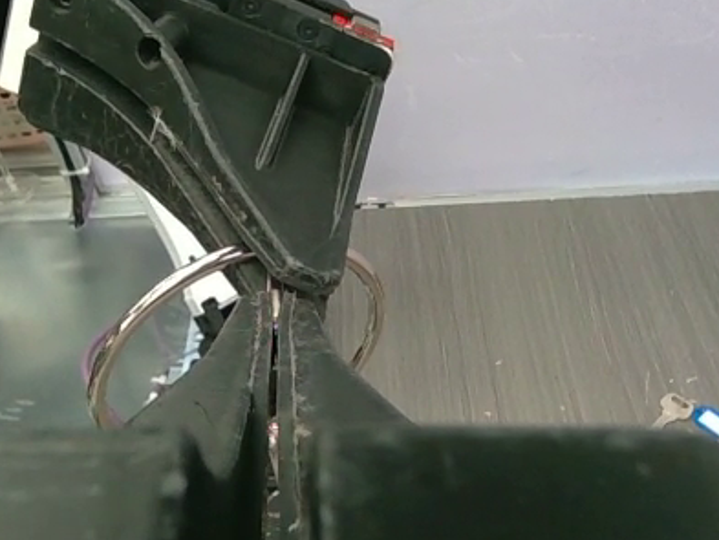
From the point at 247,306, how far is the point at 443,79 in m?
0.705

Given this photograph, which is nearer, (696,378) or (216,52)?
(216,52)

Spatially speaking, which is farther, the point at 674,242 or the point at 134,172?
the point at 674,242

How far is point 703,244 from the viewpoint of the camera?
783 mm

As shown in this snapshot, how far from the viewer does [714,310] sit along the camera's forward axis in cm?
72.6

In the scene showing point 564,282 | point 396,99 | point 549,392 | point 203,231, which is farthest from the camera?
point 396,99

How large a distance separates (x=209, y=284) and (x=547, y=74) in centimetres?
45.8

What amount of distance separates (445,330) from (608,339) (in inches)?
5.95

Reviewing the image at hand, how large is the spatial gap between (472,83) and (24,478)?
80.9 cm

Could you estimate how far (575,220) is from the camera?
81.7 cm

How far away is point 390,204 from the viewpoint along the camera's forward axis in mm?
863

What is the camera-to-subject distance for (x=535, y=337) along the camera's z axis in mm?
715

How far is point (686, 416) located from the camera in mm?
650

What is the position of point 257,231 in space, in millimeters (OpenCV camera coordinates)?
(-23, -9, 159)

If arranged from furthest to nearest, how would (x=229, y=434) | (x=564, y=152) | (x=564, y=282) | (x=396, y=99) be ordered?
(x=564, y=152), (x=396, y=99), (x=564, y=282), (x=229, y=434)

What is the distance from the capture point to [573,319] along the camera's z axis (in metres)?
0.728

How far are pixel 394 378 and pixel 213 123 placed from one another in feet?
1.780

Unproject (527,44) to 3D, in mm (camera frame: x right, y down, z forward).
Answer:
(176, -238, 765)

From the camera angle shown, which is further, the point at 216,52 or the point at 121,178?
the point at 121,178

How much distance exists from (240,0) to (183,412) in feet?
0.475

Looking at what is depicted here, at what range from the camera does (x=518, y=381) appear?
684 mm

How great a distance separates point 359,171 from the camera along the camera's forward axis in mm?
189

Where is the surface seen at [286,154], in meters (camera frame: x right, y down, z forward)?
(-0.019, -0.030, 0.183)
